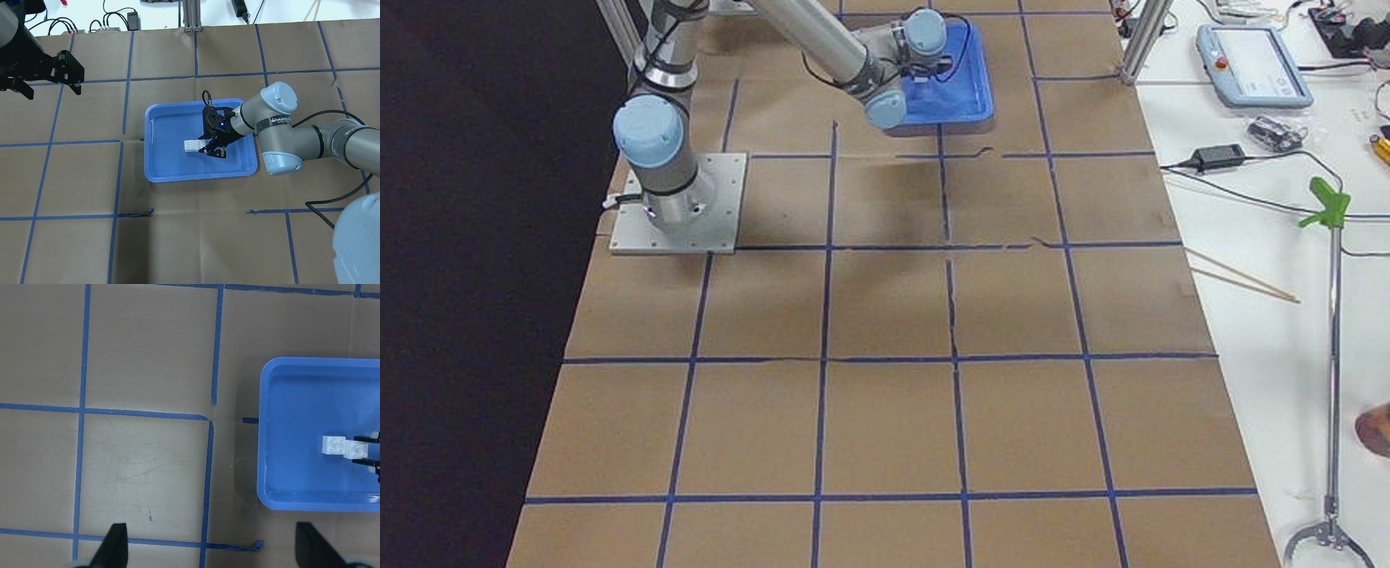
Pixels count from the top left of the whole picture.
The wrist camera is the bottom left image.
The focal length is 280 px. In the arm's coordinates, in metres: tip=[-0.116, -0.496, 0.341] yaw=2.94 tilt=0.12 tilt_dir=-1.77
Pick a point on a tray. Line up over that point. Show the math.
Tray: pixel (320, 506)
Going straight down, the gripper lands at: (200, 458)
Offset right in the image: about 0.209 m
Offset up in the image: about -0.086 m
Image right, in the arm's axes = (cos(yaw), sin(yaw)) = (cos(2.94), sin(2.94)) = (-0.980, 0.200)
Image up, in the arm's axes = (-sin(yaw), cos(yaw)) = (-0.200, -0.980)
Move = offset right * image right + offset up * image up = 0.209 * (-0.980, 0.200) + (-0.086) * (-0.200, -0.980) = (-0.188, 0.126) m
New position = tip + move = (-0.116, -0.496) + (-0.188, 0.126) = (-0.304, -0.370) m
Distance to move = sqrt((-0.188)^2 + 0.126^2) = 0.226 m
Lined up before the move (within 0.02 m)? 0.226 >= 0.02, so no
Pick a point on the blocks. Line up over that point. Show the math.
Blocks: pixel (342, 447)
Going straight down, the gripper lands at: (200, 458)
Offset right in the image: about 0.250 m
Offset up in the image: about 0.019 m
Image right, in the arm's axes = (cos(yaw), sin(yaw)) = (cos(2.94), sin(2.94)) = (-0.980, 0.200)
Image up, in the arm's axes = (-sin(yaw), cos(yaw)) = (-0.200, -0.980)
Move = offset right * image right + offset up * image up = 0.250 * (-0.980, 0.200) + 0.019 * (-0.200, -0.980) = (-0.249, 0.031) m
New position = tip + move = (-0.116, -0.496) + (-0.249, 0.031) = (-0.365, -0.465) m
Distance to move = sqrt((-0.249)^2 + 0.031^2) = 0.251 m
Lined up before the move (within 0.02 m)? 0.251 >= 0.02, so no
